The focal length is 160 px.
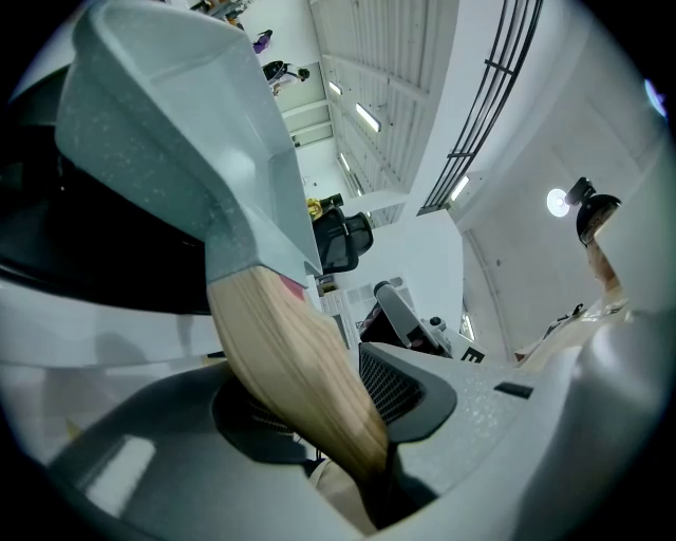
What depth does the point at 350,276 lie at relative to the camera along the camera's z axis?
11.080 ft

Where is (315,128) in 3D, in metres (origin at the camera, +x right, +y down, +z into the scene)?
(-0.882, -5.702, 5.233)

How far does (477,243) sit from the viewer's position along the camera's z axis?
491.6cm

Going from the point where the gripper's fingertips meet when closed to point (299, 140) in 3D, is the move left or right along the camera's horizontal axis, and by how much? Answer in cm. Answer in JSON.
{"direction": "left", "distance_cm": 160.3}

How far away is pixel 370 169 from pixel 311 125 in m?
3.616

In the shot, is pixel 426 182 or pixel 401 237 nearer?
pixel 426 182

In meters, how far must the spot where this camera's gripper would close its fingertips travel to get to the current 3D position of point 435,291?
3.680

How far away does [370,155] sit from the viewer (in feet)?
12.627

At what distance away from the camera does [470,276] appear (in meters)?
5.466

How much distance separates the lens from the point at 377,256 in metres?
3.378

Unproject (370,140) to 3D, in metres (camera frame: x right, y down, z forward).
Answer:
(0.883, -3.418, 3.528)

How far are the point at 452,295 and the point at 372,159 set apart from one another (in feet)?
13.091

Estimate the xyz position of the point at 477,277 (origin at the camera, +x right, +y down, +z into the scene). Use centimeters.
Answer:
(552.6, 35.9, 505.9)

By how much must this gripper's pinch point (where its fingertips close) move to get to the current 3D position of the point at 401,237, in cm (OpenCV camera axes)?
(144.5, -75.0, 328.3)

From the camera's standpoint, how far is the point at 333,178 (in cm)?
562.3

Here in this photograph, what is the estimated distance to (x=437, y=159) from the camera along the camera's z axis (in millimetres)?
1795

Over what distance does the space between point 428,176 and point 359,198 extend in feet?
3.939

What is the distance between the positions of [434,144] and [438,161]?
1.220ft

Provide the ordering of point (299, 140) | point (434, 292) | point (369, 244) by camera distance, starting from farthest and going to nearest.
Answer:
point (299, 140) → point (434, 292) → point (369, 244)

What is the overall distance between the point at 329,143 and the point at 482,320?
9.722 metres

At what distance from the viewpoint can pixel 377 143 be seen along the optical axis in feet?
10.698

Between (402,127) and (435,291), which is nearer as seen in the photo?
(402,127)

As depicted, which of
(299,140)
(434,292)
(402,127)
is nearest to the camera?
(402,127)

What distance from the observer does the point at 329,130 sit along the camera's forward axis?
544.5cm

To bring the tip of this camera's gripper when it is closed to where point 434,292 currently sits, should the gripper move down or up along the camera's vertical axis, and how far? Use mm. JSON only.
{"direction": "down", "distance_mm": 460}

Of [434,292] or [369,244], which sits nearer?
[369,244]

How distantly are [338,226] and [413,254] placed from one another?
9.064 feet
